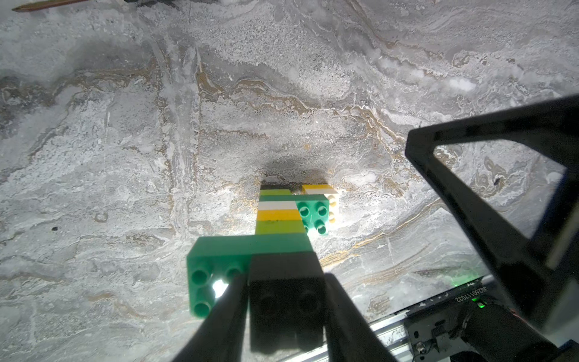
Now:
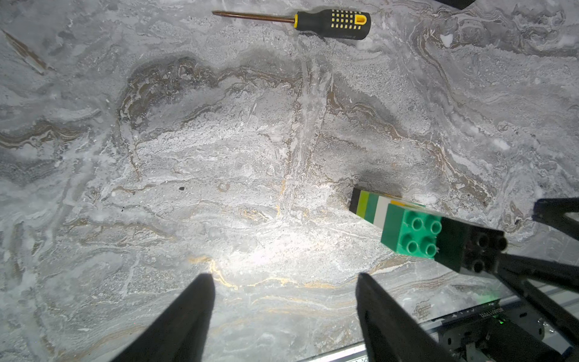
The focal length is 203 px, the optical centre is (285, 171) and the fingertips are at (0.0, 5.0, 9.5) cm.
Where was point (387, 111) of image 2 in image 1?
[284, 79]
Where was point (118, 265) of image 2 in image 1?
[17, 317]
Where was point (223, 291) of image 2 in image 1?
[137, 323]
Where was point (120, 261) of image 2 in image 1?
[17, 313]
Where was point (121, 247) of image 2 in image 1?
[13, 300]
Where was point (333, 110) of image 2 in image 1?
[209, 96]
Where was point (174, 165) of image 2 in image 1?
[37, 205]
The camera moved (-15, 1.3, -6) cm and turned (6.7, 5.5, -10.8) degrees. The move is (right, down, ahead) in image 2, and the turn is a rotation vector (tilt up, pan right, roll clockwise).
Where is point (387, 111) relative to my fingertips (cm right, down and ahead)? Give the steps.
Match in image 1: (284, 79)
Lens distortion: small
With the camera's turn undone = (284, 79) rotated by (-6.7, -5.5, 10.8) degrees = (279, 106)
Shift in x = 279 - 387 = -108 px
Pixels from centre = 279 - 285 = -6 px
Depth = (focal length * move right - pixels from centre * move ahead) / shift = (203 * (-15) - (-6) * (-6)) / (-108) = (-3045 - 36) / (-108) = -3081 / (-108) = 28.5 cm
Right of the camera ~ 14.3 cm
Down from the camera ~ -8.0 cm
From the fingertips = (right, down, depth) - fingertips = (14.3, -8.0, 28.5) - (0.0, 5.0, 9.5) = (14.3, -13.0, 19.0) cm
Is that point where the fingertips would close? no
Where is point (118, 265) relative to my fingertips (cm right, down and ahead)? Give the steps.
Match in image 1: (17, 317)
Lens distortion: small
With the camera's turn undone = (17, 317) rotated by (-6.7, -5.5, 10.8) degrees = (-108, 314)
Shift in x = -108 - 118 = -226 px
Pixels from centre = -108 - 285 = -393 px
Depth = (focal length * move right - pixels from centre * move ahead) / shift = (203 * (-15) - (-393) * (-6)) / (-226) = (-3045 - 2358) / (-226) = -5403 / (-226) = 23.9 cm
Right of the camera ~ -19.7 cm
Down from the camera ~ 10.4 cm
From the fingertips = (right, down, depth) - fingertips = (-19.7, 10.4, 23.9) - (0.0, 5.0, 9.5) = (-19.7, 5.4, 14.4) cm
Is that point where the fingertips would close? no
